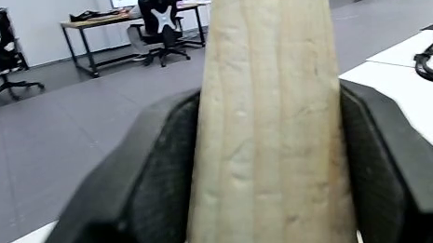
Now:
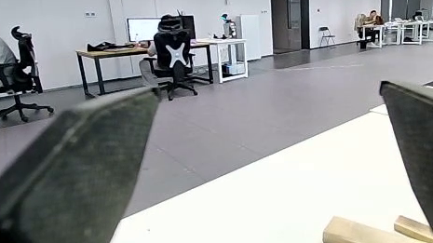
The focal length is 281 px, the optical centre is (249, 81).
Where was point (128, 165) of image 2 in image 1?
on the gripper
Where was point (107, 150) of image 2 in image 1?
on the gripper
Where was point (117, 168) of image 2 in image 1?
on the gripper
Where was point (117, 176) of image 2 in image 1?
on the gripper
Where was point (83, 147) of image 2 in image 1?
on the gripper
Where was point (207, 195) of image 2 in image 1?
hidden
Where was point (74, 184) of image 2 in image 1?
on the gripper
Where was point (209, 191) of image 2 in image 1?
hidden
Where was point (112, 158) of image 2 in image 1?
on the gripper
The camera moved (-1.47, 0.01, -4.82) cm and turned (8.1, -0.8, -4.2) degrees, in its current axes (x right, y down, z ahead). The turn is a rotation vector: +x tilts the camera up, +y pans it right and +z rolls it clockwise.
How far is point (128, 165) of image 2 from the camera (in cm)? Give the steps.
Match in image 1: it moves with the camera, so can't triangulate
Estimated depth ≈ 7.4 cm
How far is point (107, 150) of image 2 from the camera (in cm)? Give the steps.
Match in image 1: it moves with the camera, so can't triangulate
Estimated depth ≈ 6.5 cm
